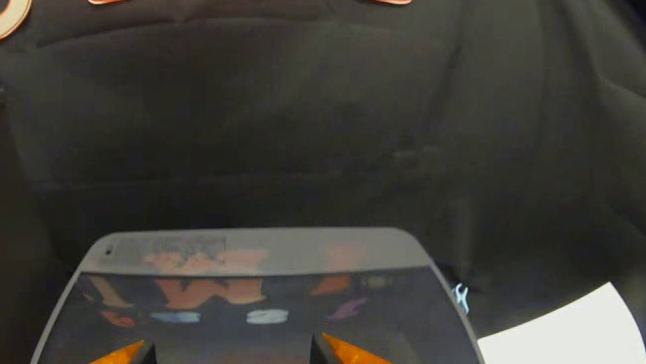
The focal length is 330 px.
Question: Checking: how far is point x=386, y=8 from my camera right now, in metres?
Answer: 0.617 metres.

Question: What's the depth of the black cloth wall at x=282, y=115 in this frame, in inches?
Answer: 26.2 inches.

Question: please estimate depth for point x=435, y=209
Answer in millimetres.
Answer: 908 millimetres.

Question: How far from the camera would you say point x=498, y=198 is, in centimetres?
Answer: 94.1 centimetres.

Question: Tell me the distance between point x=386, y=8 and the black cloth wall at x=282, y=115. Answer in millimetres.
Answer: 373 millimetres.

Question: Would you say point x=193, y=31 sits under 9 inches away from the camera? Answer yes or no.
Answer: No.

